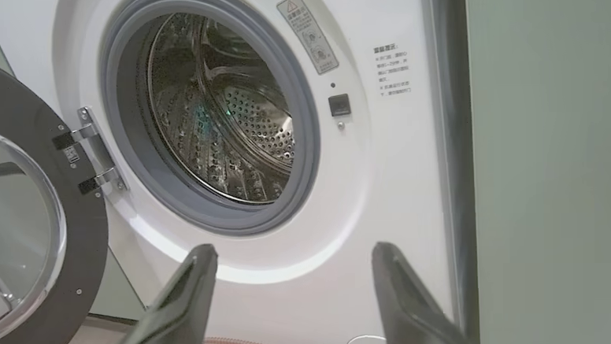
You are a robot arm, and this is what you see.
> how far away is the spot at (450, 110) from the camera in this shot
Approximately 40.8 cm
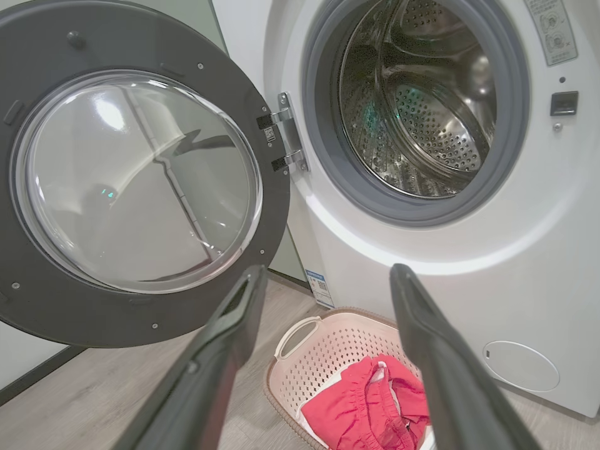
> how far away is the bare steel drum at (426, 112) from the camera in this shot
Approximately 64.9 cm
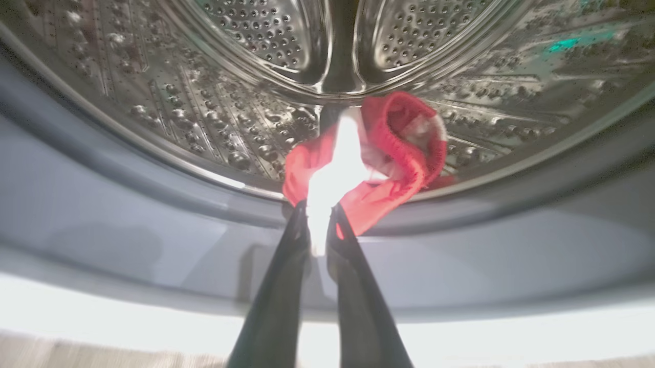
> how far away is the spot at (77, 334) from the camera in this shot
Approximately 16.8 cm
